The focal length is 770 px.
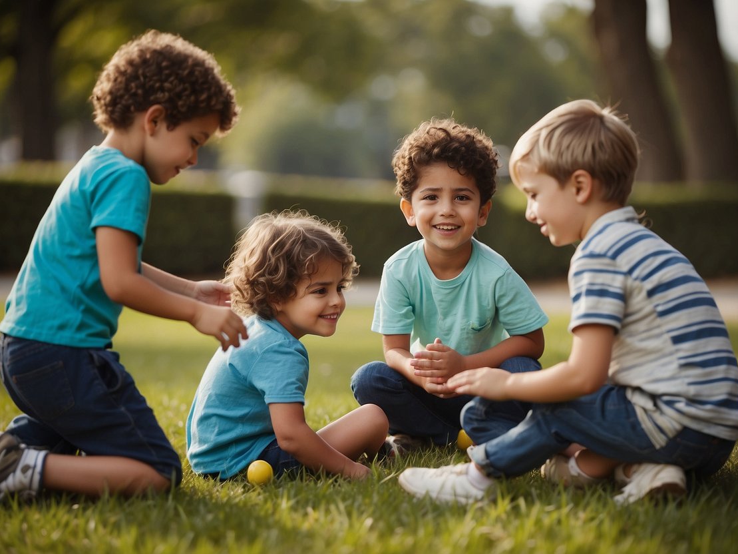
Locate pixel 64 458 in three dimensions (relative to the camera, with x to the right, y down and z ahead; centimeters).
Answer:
(-107, 64, 272)

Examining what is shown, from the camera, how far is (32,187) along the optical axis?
48.2 ft

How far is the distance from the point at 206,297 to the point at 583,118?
1710 mm

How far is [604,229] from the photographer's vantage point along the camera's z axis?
2589 mm

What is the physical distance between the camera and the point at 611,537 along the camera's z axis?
219cm

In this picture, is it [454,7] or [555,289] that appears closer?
[555,289]

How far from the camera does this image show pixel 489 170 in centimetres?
355

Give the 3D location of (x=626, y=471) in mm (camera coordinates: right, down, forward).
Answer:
(912, 689, 2727)

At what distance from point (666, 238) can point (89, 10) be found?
57.5 ft

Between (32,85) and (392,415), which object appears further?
(32,85)

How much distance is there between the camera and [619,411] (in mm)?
2577

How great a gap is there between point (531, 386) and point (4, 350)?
1.84 metres

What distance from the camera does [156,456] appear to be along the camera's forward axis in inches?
111

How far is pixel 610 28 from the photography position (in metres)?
16.3

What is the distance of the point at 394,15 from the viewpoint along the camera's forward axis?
43.7m

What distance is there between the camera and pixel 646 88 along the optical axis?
16620 millimetres

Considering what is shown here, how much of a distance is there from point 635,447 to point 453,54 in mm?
47369

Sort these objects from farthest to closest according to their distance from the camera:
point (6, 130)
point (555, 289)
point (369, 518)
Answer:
point (6, 130) > point (555, 289) > point (369, 518)

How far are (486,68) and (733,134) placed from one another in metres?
32.9

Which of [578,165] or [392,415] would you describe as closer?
[578,165]

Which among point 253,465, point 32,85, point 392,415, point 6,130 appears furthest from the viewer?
point 6,130

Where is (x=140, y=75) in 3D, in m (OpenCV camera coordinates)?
(-0.82, -0.72, 2.76)

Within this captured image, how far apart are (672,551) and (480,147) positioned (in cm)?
196
